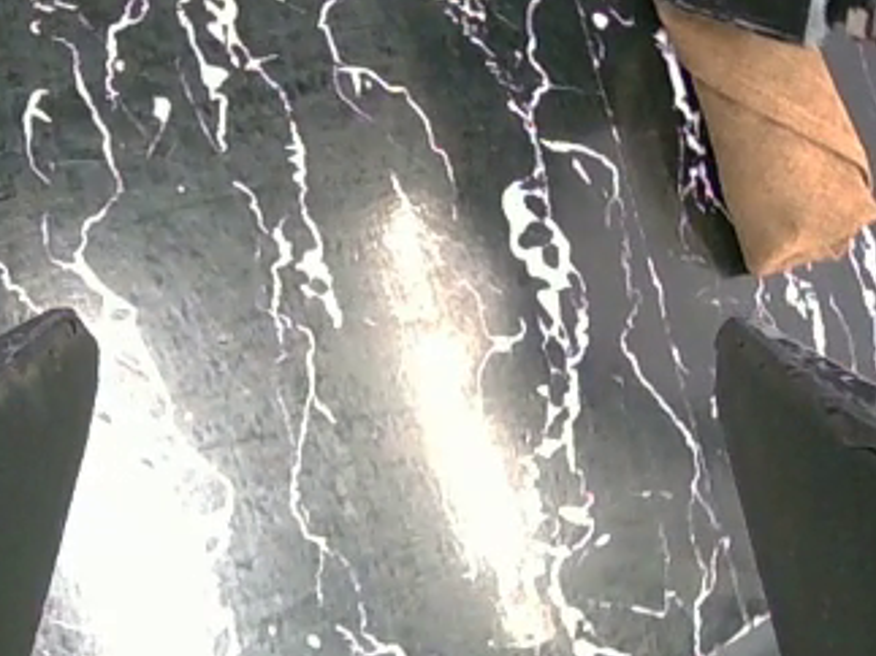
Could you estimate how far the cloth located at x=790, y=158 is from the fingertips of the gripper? The gap is 30.9 cm.
